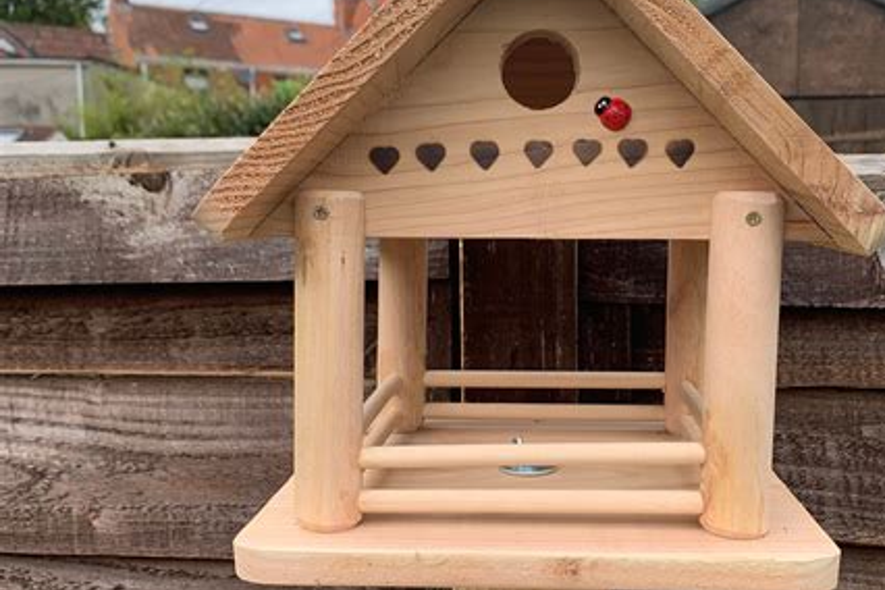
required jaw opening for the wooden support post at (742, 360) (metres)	0.032
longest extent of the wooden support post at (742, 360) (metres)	0.156
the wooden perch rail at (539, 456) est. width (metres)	0.009
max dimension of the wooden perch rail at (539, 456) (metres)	0.154
